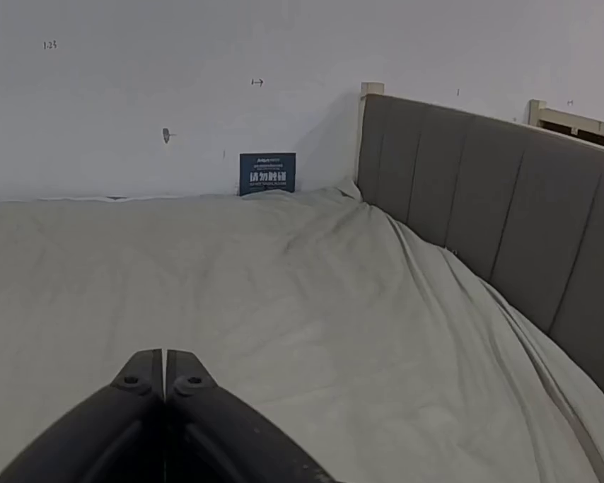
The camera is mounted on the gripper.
Q: Along the viewing direction, how far away is pixel (397, 192)? Report lengths in mm. A rough figure will do. Digits only.
A: 991
Q: What depth would a depth sensor at the camera report for pixel (386, 209)? Report lengths in mm. A rough figure will do. Digits only.
A: 1048
Q: Give me the depth of pixel (477, 44). Report lengths in mm. A rough figure will do. Digits only.
A: 1319
Q: Range to pixel (13, 150)? Report lengths in mm. A rough figure will do. Digits only.
A: 954
Q: Please give distance of pixel (149, 240) from pixel (13, 150). Report lengths in mm. A rough figure will do. Digits only.
A: 600
Q: Find the distance between pixel (149, 240) and the camera. Report lengths in mm. A rough figure will do. Digits only.
A: 820
Q: How far away does pixel (503, 218) sit from the point where this was shot? Report lengths in mm. A rough figure will do. Digits only.
A: 653
